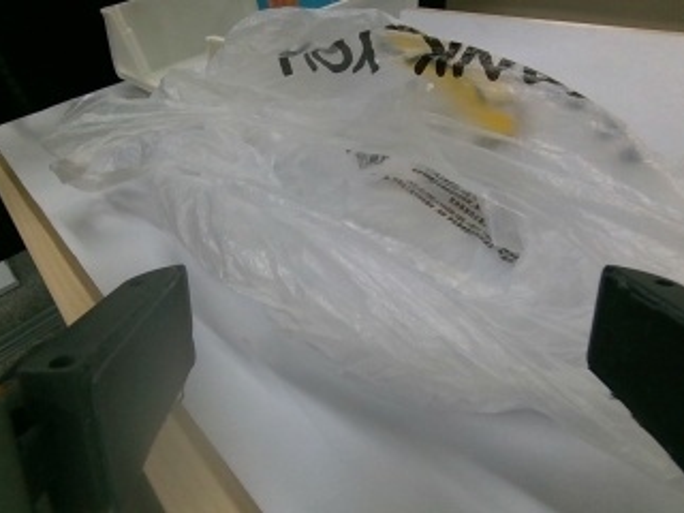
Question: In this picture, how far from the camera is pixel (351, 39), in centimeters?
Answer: Approximately 24.3 centimeters.

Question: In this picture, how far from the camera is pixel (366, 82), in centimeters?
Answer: Approximately 24.1 centimeters.

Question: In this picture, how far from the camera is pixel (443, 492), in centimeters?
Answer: Approximately 15.1 centimeters.

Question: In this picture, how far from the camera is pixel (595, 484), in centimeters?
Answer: Approximately 14.6 centimeters.

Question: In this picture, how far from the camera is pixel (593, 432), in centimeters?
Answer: Approximately 15.4 centimeters.

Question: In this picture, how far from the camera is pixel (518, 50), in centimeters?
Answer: Approximately 44.2 centimeters.

